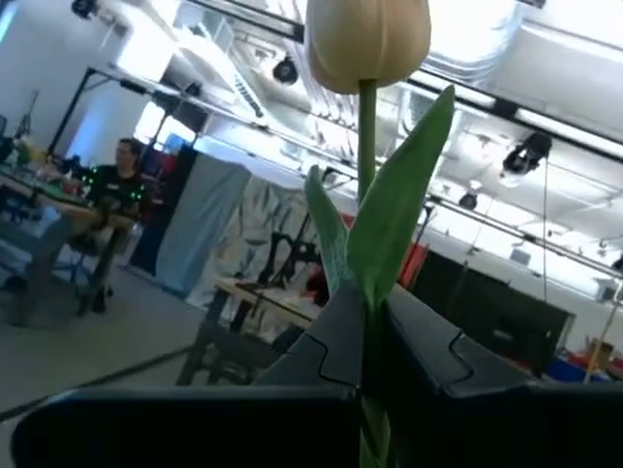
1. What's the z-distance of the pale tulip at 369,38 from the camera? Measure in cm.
10.6 cm
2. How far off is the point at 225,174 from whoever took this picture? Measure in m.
5.077 m
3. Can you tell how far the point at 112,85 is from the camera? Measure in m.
3.962 m
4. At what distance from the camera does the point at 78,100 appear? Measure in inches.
149.4 in
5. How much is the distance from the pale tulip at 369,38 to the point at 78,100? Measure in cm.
436.6 cm
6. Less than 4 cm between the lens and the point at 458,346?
no
